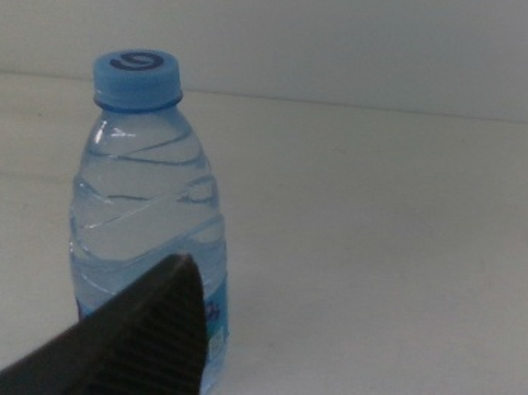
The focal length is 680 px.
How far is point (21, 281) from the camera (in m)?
0.391
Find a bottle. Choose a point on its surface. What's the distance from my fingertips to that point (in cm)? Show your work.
Where the fingertips would meet: pixel (409, 310), depth: about 11.9 cm
Bottle: pixel (144, 213), depth: about 27.4 cm
Ahead = object depth - fingertip depth = 27.4 - 11.9 = 15.5 cm
Right of the fingertips: about -9.7 cm
Down from the fingertips: about 0.3 cm
Straight-line distance = sqrt(ahead^2 + right^2 + down^2) = sqrt(15.5^2 + (-9.7)^2 + 0.3^2) = 18.3 cm
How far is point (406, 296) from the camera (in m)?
0.408
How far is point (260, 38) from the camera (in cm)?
63.8
